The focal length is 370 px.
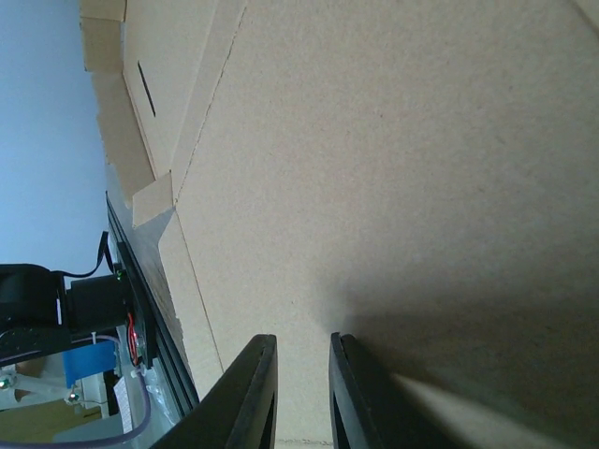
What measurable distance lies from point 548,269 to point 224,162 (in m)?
0.129

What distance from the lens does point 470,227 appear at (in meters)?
0.064

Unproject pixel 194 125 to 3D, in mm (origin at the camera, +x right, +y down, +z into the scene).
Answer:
(-53, -51, 187)

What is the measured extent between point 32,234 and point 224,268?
63.3cm

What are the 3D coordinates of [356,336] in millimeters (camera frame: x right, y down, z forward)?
(15, 29, 96)

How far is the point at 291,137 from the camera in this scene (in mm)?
111

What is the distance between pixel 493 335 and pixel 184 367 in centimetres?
26.1

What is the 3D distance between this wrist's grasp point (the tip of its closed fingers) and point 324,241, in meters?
0.031

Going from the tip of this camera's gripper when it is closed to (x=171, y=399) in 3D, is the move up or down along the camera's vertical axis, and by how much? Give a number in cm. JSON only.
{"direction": "down", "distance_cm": 12.5}

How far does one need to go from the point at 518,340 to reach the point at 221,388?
5.2cm

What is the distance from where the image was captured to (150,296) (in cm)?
37.2

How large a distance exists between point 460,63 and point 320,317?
0.246ft

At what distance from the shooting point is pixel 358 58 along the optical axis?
8.3 centimetres

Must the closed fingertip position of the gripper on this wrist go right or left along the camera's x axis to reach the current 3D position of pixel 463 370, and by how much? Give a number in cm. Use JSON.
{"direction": "right", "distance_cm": 3.0}

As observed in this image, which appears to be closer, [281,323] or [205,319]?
[281,323]

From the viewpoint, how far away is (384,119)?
79 millimetres

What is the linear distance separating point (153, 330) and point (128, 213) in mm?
148

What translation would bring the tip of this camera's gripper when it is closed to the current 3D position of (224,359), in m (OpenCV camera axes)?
(-0.040, 0.036, 0.095)

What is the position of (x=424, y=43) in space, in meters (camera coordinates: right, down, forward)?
(0.024, -0.034, 0.068)

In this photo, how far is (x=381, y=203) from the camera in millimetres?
82

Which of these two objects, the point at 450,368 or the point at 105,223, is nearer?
the point at 450,368

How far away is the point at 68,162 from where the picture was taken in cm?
62.7

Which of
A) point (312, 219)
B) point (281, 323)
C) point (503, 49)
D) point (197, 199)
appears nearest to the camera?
point (503, 49)

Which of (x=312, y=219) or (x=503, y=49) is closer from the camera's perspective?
(x=503, y=49)

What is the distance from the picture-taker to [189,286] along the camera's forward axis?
0.232m

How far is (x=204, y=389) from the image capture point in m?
0.233

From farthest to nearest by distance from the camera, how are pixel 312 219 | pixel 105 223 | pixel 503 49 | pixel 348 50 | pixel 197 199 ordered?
pixel 105 223 → pixel 197 199 → pixel 312 219 → pixel 348 50 → pixel 503 49
